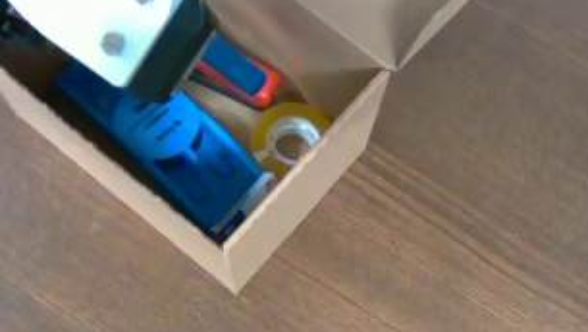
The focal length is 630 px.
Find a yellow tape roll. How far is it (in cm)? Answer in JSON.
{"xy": [290, 126], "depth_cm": 41.7}
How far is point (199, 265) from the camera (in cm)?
39.9
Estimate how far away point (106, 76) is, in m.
0.216
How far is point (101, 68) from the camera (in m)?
0.215
